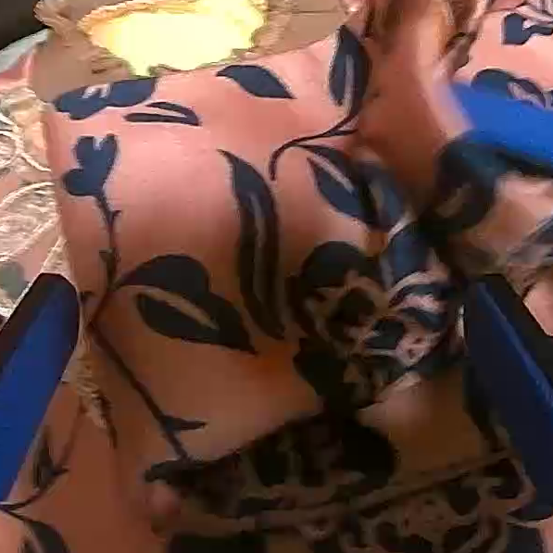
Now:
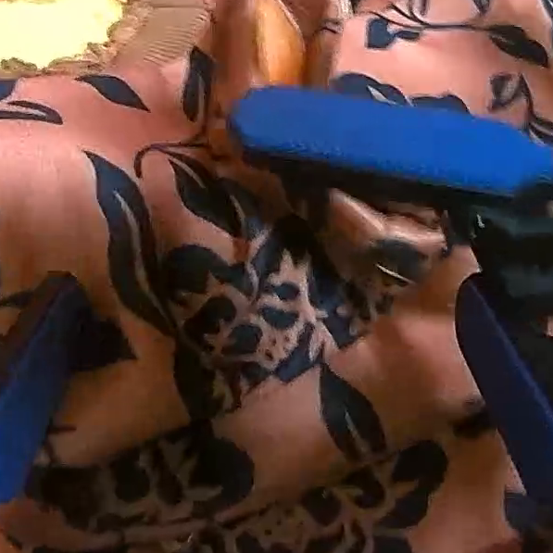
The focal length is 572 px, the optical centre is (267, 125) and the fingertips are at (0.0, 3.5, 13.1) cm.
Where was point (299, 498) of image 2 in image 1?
[440, 487]
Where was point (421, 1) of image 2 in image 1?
out of view
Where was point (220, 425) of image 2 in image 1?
[364, 415]
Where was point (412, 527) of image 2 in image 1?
[545, 520]
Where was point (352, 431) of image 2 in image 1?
[494, 423]
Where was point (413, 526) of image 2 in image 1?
[546, 519]
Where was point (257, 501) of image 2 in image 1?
[399, 488]
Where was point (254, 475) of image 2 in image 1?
[396, 463]
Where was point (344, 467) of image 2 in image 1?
[486, 457]
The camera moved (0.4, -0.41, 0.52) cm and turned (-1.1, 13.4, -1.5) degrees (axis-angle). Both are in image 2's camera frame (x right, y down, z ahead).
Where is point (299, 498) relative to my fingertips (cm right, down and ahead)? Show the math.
In image 1: (440, 487)
Lens distortion: large, but it has little effect on this depth
Corrected for the turn = (440, 487) rotated by (1.1, -13.4, 1.5) degrees = (291, 461)
Parallax in y = 461 - 498 = -37 px
Pixels from centre = 461 - 125 = 336 px
Depth = (focal length * move down - pixels from centre * move ahead) / parallax = (572 * (-0.41) - 336 * 0.52) / (-37) = (-234.52 - 174.72) / (-37) = -409.24 / (-37) = 11.1 cm
Right of the camera ≈ 0.7 cm
Down from the camera ≈ 8.6 cm
Offset = (right, down, depth) - fingertips = (0.7, 8.6, 11.1) - (0.0, 3.5, 13.1) = (0.7, 5.1, -2.0) cm
Between the fingers? no
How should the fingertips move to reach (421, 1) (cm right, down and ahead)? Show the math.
In image 1: out of view, so can't triangulate
Depth by eye ≈ 24.4 cm
Right of the camera ≈ 6.9 cm
Down from the camera ≈ -5.5 cm
Offset = (right, down, depth) - fingertips = (6.9, -5.5, 24.4) - (0.0, 3.5, 13.1) = (6.9, -9.0, 11.3) cm
Between the fingers? no
